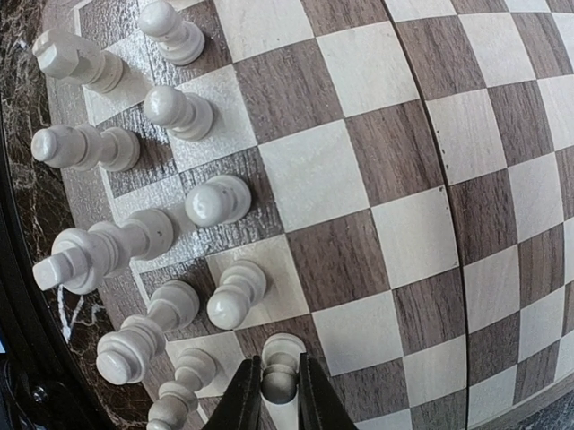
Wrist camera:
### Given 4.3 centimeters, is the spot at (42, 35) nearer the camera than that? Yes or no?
No.

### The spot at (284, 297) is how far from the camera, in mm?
Around 106 millimeters.

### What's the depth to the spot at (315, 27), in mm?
The spot at (315, 27) sits about 92 millimeters away.

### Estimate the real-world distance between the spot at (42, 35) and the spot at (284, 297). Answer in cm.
Roughly 12.0 centimeters.

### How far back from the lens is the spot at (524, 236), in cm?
Roughly 9.5 centimeters.

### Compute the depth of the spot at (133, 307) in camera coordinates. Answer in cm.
About 11.3 centimeters.

